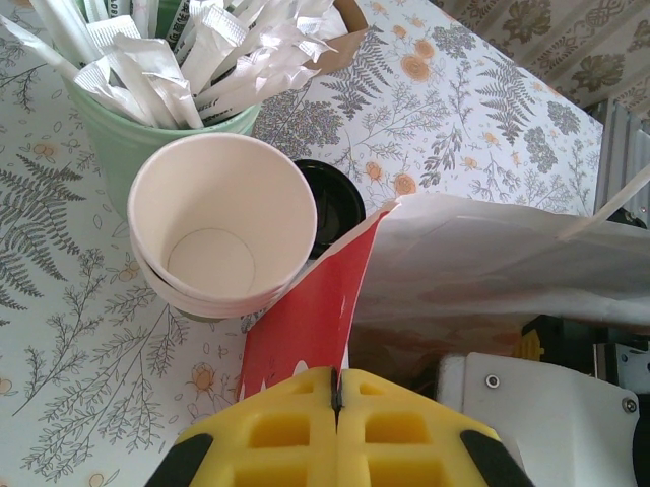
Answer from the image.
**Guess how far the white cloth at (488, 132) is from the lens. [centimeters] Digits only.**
50.9

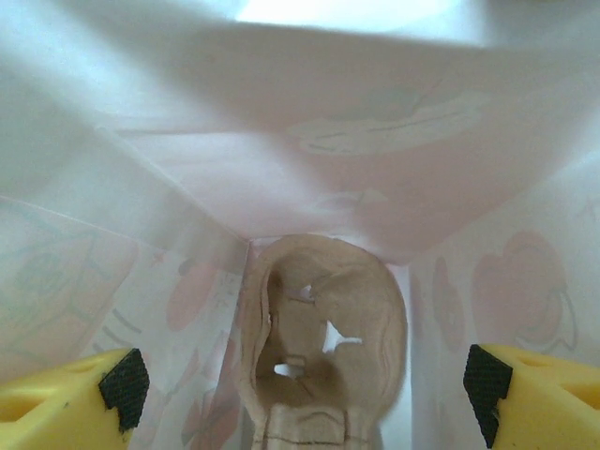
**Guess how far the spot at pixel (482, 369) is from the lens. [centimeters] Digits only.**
8.7

